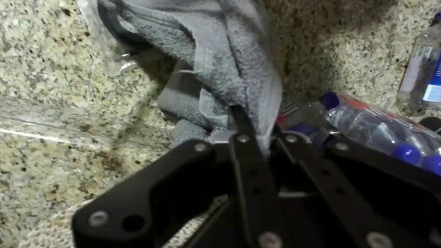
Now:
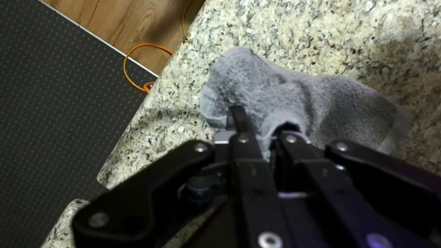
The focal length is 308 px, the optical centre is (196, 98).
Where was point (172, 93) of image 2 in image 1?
out of view
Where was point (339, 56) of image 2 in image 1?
out of view
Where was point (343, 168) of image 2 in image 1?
on the gripper
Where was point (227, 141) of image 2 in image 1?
on the gripper
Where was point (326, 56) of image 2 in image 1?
out of view
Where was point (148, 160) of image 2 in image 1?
[1, 62]
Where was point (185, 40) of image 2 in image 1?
out of view
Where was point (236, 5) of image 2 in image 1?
out of view
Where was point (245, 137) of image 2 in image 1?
on the gripper
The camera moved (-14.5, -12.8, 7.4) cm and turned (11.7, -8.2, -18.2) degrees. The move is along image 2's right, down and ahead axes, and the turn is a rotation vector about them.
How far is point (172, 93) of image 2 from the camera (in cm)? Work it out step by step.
Match in image 1: out of view, so can't triangulate
Estimated depth ≈ 43.1 cm
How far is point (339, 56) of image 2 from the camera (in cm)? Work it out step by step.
Match in image 1: out of view, so can't triangulate
Estimated depth ≈ 40.6 cm
